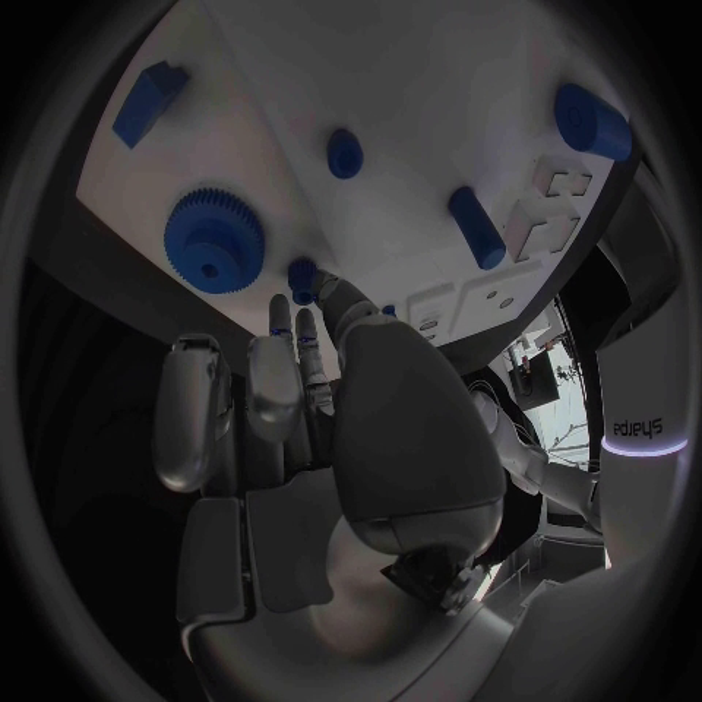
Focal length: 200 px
Input: What's the distance from my viewpoint to the small blue gear seen at (303,280)?
[A] 218 mm
[B] 125 mm
[C] 72 mm
Output: [B]
Input: Which has the larger distance to the camera, the surface at (449,269) or the surface at (414,182)?
[A] the surface at (449,269)
[B] the surface at (414,182)
Output: [A]
Input: I'd like the distance from the camera to the surface at (187,325).
[A] 41 mm
[B] 163 mm
[C] 82 mm
Output: [B]
Input: For this image, determine the depth of the surface at (363,136).
[A] 62 mm
[B] 114 mm
Output: [A]
Input: Depth estimate for the surface at (429,179), please.
[A] 79 mm
[B] 120 mm
Output: [A]
